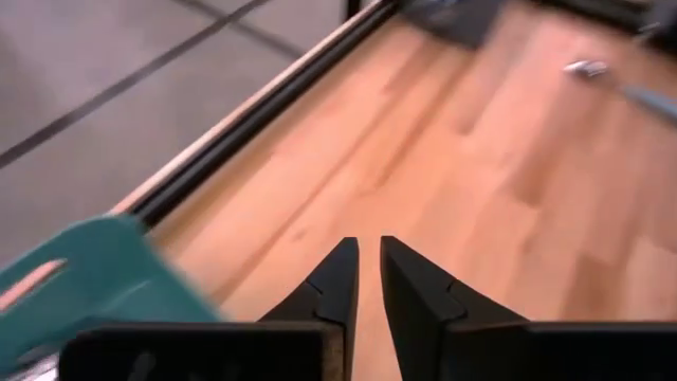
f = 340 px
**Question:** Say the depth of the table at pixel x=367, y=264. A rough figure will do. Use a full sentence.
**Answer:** The picture puts the table at pixel x=367, y=264 at a depth of 29 centimeters.

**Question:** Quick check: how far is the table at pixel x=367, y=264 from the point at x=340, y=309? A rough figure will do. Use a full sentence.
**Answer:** The distance separating the table at pixel x=367, y=264 and the point at x=340, y=309 is roughly 23 centimeters.

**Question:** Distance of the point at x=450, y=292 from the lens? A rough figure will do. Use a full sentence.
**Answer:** The point at x=450, y=292 appears at a camera distance of 7 centimeters.

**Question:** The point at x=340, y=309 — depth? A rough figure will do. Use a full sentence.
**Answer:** The picture puts the point at x=340, y=309 at a depth of 6 centimeters.

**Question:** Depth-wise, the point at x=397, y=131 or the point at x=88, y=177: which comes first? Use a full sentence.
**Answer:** Comparing how far the point at x=397, y=131 and the point at x=88, y=177 are from the camera, the nearer is the point at x=397, y=131.

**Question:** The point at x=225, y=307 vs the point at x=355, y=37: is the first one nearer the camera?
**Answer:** Yes.

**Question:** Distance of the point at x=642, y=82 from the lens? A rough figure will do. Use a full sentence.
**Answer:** In this image, the depth of the point at x=642, y=82 is roughly 43 centimeters.

